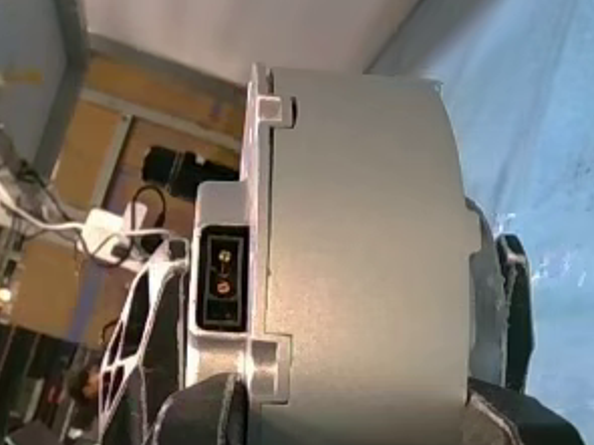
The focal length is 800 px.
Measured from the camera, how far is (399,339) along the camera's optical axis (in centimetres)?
9.3

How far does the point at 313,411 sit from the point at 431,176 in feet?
0.112

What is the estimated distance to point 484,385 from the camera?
3.73 inches

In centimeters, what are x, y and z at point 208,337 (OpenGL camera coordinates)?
(-1.1, -1.4, -9.8)

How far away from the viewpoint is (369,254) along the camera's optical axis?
0.315 feet

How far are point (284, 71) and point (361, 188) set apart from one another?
0.079 feet

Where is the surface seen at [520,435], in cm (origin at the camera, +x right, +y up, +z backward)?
(2.2, -2.1, -7.8)

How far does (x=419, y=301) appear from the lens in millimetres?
94

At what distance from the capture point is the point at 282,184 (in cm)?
10.1

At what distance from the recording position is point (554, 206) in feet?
1.308

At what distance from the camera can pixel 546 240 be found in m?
0.390

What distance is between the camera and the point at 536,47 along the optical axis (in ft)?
1.694

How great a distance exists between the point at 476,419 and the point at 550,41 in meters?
0.449

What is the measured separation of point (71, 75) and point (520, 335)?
100.3 cm

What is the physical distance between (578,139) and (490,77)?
0.651 ft

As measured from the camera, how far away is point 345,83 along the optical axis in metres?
0.114

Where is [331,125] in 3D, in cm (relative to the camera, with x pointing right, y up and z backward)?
(0.5, 1.3, -10.8)
